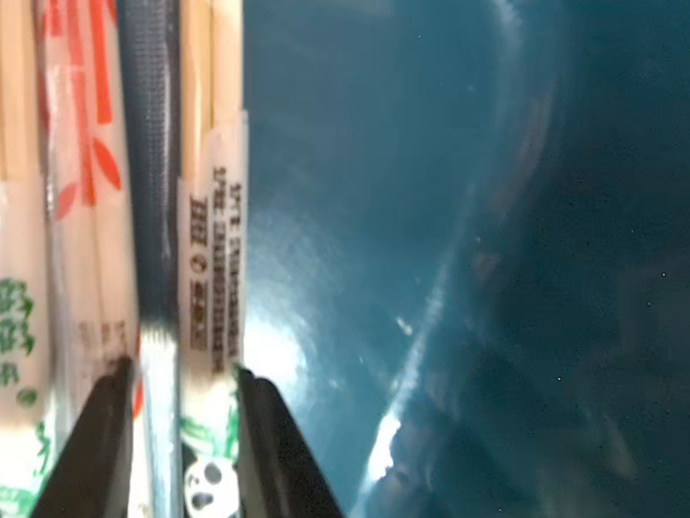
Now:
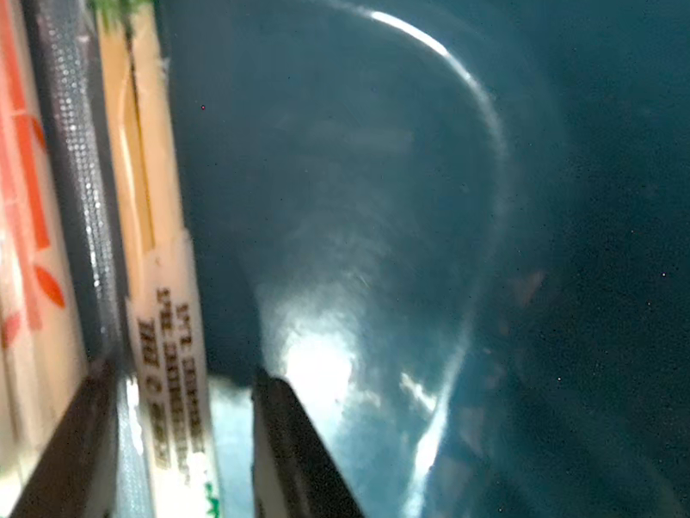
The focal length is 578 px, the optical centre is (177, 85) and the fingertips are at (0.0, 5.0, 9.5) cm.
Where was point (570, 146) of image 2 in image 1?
[571, 38]
